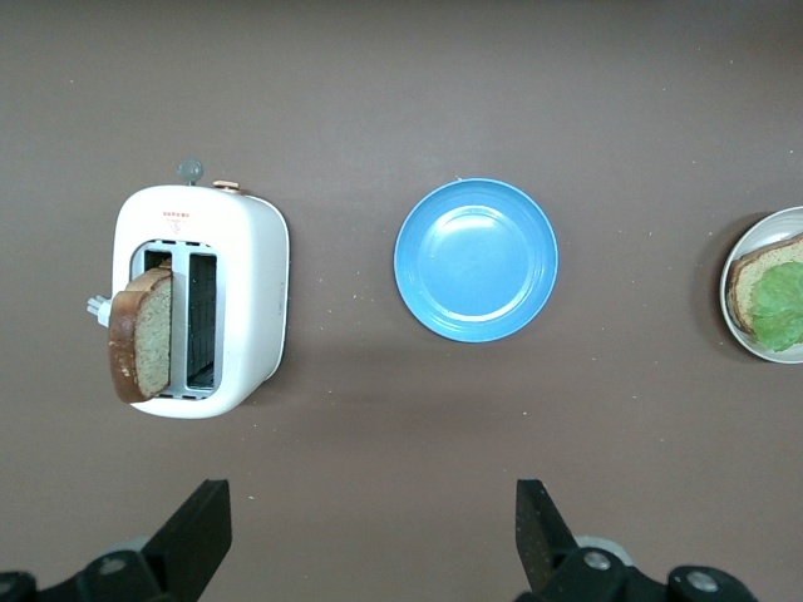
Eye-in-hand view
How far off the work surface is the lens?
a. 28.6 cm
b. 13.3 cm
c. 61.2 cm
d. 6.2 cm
c
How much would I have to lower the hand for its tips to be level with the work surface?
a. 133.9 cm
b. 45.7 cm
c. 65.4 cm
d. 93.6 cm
b
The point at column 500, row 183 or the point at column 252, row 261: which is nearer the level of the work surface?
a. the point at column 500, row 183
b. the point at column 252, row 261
a
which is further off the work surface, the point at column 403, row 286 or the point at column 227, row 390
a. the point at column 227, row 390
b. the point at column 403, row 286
a
